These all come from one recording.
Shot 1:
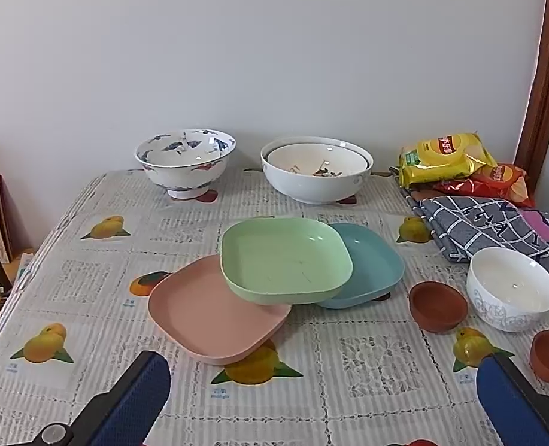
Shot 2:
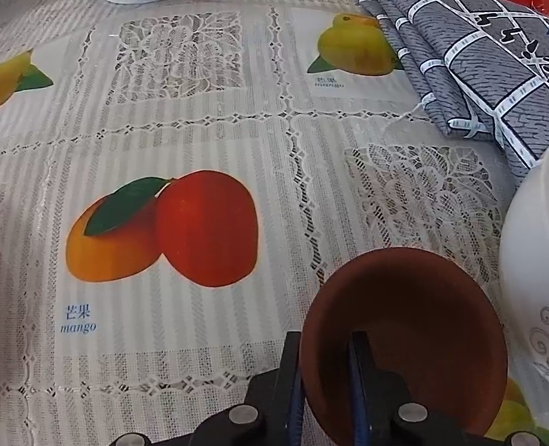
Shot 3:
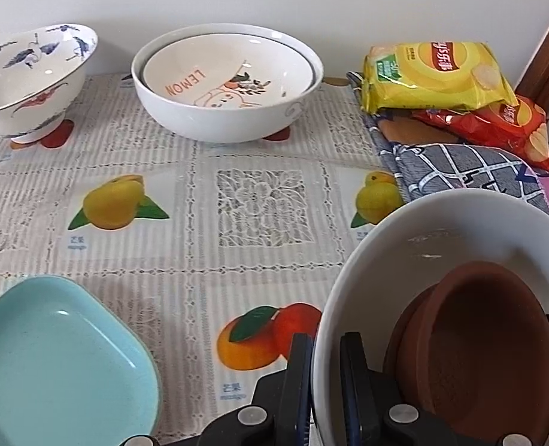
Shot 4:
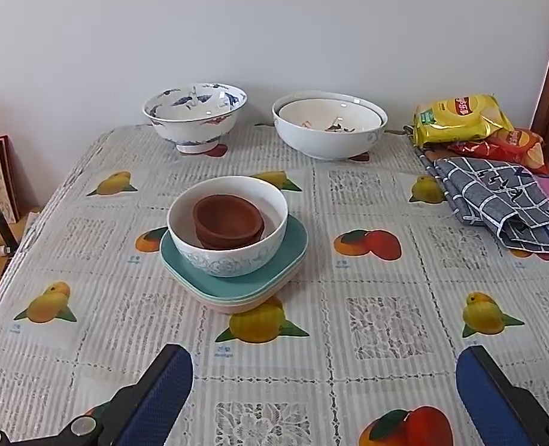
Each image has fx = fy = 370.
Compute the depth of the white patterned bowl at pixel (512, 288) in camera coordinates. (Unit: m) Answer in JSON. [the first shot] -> {"estimate_m": 0.393}
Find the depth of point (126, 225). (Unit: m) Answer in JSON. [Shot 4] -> {"estimate_m": 0.462}
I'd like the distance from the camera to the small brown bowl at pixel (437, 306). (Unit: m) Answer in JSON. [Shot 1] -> {"estimate_m": 0.389}
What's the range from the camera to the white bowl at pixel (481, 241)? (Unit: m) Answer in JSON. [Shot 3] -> {"estimate_m": 0.122}
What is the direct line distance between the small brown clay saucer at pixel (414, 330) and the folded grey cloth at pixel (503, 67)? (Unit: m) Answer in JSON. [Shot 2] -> {"estimate_m": 0.135}
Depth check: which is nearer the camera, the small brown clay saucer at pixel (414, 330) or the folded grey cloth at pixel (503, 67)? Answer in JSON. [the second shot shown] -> {"estimate": "small brown clay saucer"}
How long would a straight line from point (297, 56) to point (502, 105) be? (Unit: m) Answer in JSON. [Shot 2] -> {"estimate_m": 0.121}
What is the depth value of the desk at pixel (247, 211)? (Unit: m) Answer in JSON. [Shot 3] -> {"estimate_m": 0.314}
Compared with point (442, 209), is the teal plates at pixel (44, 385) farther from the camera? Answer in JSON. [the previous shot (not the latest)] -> {"estimate": true}
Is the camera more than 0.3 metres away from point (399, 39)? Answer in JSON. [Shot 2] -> {"estimate": false}
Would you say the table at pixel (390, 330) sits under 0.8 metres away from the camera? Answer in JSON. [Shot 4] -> {"estimate": true}
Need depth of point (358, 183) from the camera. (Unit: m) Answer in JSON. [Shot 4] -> {"estimate_m": 0.534}
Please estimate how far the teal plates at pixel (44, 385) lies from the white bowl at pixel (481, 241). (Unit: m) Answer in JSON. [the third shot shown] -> {"estimate_m": 0.263}
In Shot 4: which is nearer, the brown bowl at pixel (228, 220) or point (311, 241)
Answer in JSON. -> {"estimate": "brown bowl at pixel (228, 220)"}
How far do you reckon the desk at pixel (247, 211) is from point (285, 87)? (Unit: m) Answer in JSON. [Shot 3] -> {"estimate_m": 0.166}
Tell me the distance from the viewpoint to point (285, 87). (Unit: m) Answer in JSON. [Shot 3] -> {"estimate_m": 0.394}
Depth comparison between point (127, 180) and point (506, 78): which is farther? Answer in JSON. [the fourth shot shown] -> {"estimate": "point (506, 78)"}
